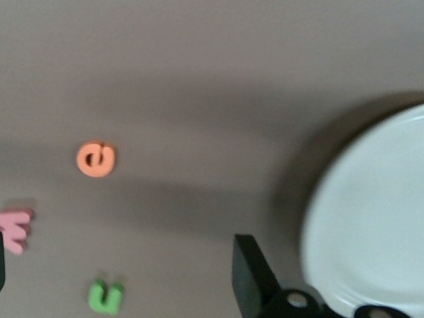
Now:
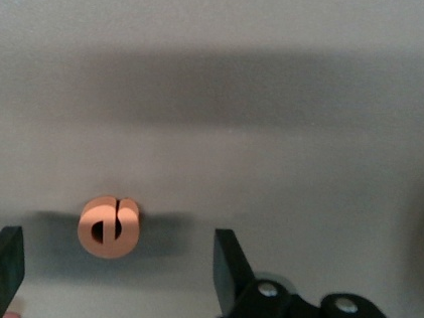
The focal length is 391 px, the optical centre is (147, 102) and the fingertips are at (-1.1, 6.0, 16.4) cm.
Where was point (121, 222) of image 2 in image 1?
[103, 154]
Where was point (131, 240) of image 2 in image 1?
[108, 166]
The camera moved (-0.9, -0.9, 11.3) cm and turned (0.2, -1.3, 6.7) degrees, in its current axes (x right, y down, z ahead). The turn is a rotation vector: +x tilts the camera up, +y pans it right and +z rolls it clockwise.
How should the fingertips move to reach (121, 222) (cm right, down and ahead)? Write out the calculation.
In image 1: (103, 154)
Lens distortion: small
Without the rotation = (103, 154) rotated by (-0.2, 1.3, -6.7) degrees = (118, 160)
Shift in y = 160 - 222 = -62 px
Pixels from centre = 160 - 102 = 58 px
Depth = (focal length * move down - pixels from centre * move ahead) / shift = (391 * (-0.9) - 58 * 11.3) / (-62) = (-351.9 - 655.4) / (-62) = -1007.3 / (-62) = 16.2 cm
Right of the camera = (x - centre x) * depth / focal length = (121 - 147) * 16.2 / 391 = -1.1 cm
Down from the camera = (y - centre y) * depth / focal length = (222 - 102) * 16.2 / 391 = 5.0 cm
From the fingertips = (right, down, depth) - fingertips = (-1.1, 5.0, 16.2) - (-1.1, 6.0, 16.4) = (0.0, -1.0, -0.2) cm
Between the fingers? yes
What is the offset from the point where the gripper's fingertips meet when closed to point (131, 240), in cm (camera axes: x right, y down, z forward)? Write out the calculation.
In image 1: (108, 166)
Lens distortion: small
Without the rotation = (108, 166) rotated by (-0.2, 1.3, -6.7) degrees = (125, 171)
Shift in y = 171 - 240 = -69 px
Pixels from centre = 171 - 102 = 69 px
Depth = (focal length * move down - pixels from centre * move ahead) / shift = (391 * (-0.9) - 69 * 11.3) / (-69) = (-351.9 - 779.7) / (-69) = -1131.6 / (-69) = 16.4 cm
Right of the camera = (x - centre x) * depth / focal length = (131 - 147) * 16.4 / 391 = -0.7 cm
Down from the camera = (y - centre y) * depth / focal length = (240 - 102) * 16.4 / 391 = 5.8 cm
From the fingertips = (right, down, depth) - fingertips = (-0.7, 5.8, 16.4) - (-1.1, 6.0, 16.4) = (0.4, -0.2, 0.0) cm
Between the fingers? yes
